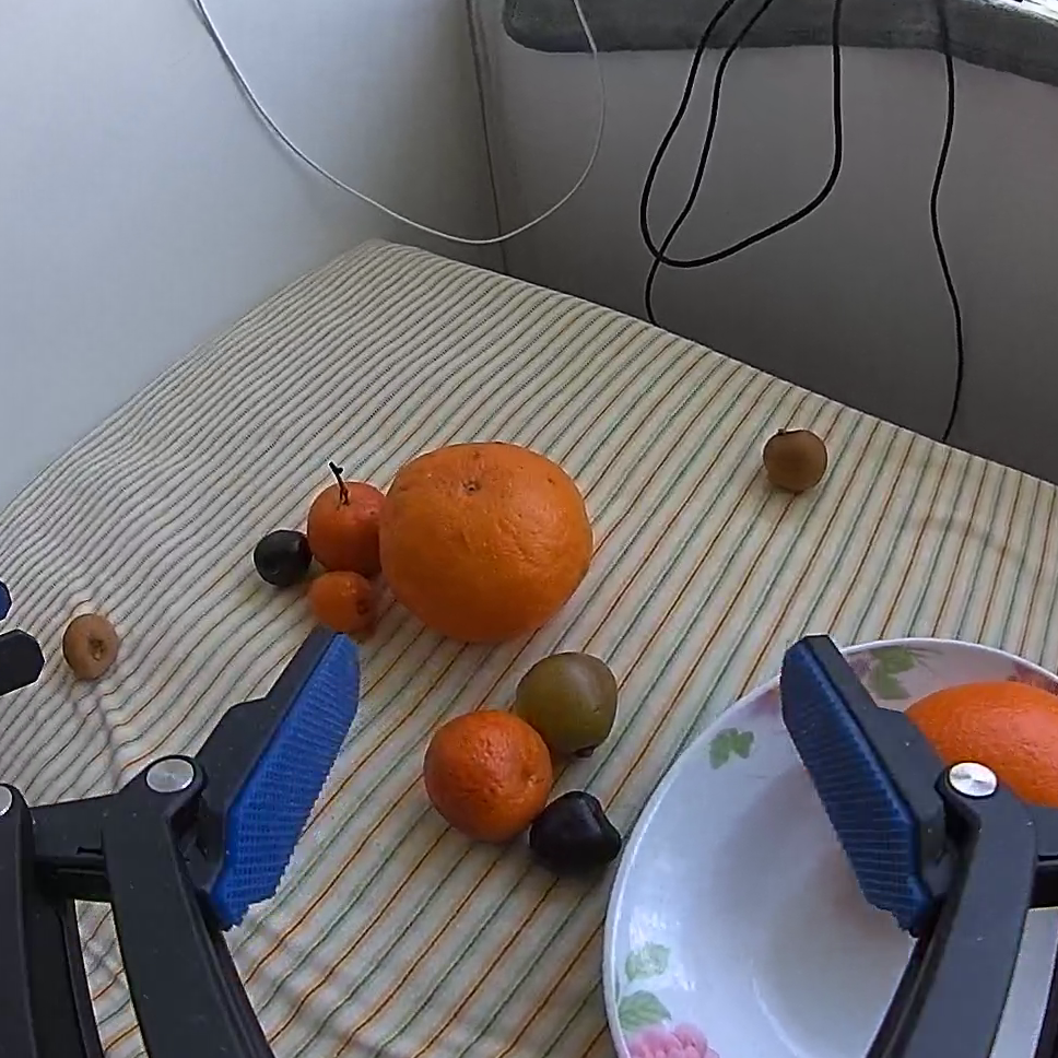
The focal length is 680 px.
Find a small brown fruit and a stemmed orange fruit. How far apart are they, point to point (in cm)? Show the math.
Small brown fruit: at (795, 459), depth ~ 26.0 cm
Stemmed orange fruit: at (343, 525), depth ~ 24.6 cm
Gap across the image ~ 17.8 cm
Depth gap = 26.0 - 24.6 = 1.4 cm
Total distance = sqrt(gap across the image**2 + depth gap**2) = sqrt(17.8**2 + 1.4**2) = 17.9 cm
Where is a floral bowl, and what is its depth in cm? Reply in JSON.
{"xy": [669, 989], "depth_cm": 13.0}
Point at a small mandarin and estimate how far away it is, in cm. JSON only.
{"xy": [341, 598], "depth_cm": 23.5}
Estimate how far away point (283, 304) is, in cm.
40.9
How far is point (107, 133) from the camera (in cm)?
28.1
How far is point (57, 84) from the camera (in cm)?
24.0
